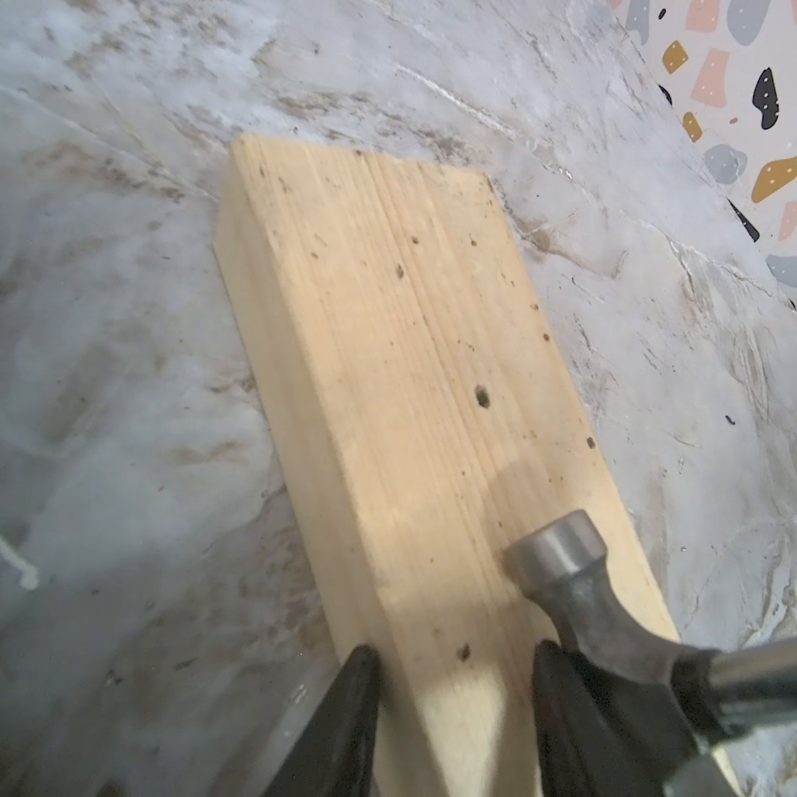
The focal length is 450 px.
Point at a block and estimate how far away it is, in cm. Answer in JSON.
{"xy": [410, 386], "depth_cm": 10.4}
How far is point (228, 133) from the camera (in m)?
0.144
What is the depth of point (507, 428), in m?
0.115
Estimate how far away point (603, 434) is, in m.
0.195
